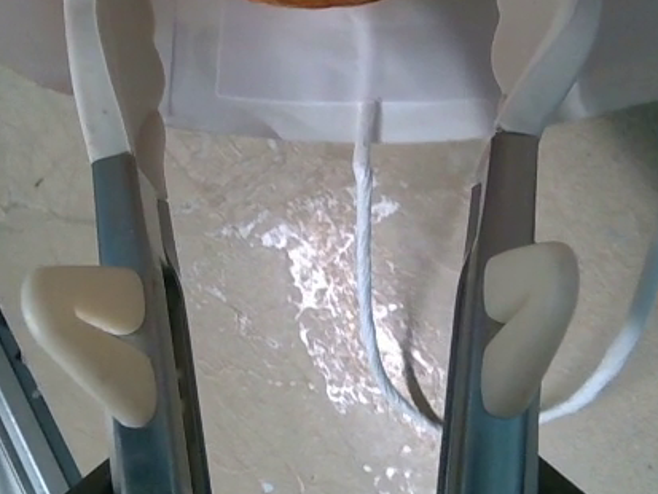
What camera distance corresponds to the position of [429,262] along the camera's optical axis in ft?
0.603

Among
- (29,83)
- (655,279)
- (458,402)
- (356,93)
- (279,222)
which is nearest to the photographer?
(458,402)

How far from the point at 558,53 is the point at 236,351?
16.0 centimetres

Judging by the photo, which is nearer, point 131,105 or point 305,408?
point 131,105

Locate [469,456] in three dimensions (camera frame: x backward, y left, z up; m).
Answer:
(-0.072, -0.016, -0.024)

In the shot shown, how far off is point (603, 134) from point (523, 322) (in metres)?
0.106

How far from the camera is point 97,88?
0.090 meters

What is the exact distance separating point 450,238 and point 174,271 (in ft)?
0.358

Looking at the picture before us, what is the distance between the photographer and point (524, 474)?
0.239 ft

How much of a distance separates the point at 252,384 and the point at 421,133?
10.4cm

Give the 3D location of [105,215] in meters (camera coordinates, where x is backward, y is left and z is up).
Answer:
(-0.086, 0.031, 0.004)

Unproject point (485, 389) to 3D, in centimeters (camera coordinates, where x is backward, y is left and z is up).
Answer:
(-7.3, -1.8, -1.7)

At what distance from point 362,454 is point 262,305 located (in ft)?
0.195

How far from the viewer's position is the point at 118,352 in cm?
7.6

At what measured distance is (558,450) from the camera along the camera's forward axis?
17.2 cm

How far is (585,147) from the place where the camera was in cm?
16.2

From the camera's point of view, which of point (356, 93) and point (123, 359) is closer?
point (123, 359)

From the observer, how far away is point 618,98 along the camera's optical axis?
15.4cm

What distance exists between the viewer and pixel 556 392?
171mm

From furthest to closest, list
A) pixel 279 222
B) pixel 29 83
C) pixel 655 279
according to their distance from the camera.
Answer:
pixel 29 83 > pixel 279 222 > pixel 655 279

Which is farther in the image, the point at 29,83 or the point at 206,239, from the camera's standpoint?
the point at 29,83

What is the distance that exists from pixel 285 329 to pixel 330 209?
4.4cm

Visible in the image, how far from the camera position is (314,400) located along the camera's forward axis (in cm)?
20.7
